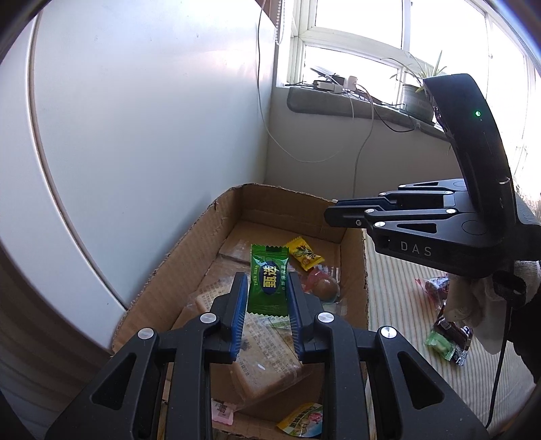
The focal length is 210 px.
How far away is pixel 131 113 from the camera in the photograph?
10.5 centimetres

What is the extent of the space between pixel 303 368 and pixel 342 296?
0.100 meters

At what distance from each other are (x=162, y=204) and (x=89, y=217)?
0.082 m

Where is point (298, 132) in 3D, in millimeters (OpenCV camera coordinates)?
(100, -283, 592)

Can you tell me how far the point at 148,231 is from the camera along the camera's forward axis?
15.7 centimetres

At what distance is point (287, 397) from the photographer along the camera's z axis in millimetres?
130

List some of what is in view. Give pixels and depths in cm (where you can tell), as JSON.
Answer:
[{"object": "yellow candy", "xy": [304, 257], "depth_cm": 24.2}, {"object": "open cardboard box", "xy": [189, 257], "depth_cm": 19.8}, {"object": "round brown sweet", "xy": [326, 288], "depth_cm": 21.1}, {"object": "large clear-wrapped cake", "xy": [266, 355]}, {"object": "green snack packet", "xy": [266, 290], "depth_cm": 11.9}]

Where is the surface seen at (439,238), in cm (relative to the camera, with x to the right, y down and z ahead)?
(8.4, 0.6, 7.5)

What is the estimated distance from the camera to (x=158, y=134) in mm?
143

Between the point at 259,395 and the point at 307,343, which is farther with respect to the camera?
the point at 259,395

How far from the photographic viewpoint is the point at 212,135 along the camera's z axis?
24.7cm

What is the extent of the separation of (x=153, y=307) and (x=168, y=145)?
14.1 centimetres

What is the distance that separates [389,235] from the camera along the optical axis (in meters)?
0.100

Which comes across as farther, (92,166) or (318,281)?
(318,281)

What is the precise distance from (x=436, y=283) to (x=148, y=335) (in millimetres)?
309

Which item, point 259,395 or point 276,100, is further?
point 276,100

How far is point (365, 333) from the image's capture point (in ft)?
0.231

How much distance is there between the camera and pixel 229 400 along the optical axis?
12.3 centimetres
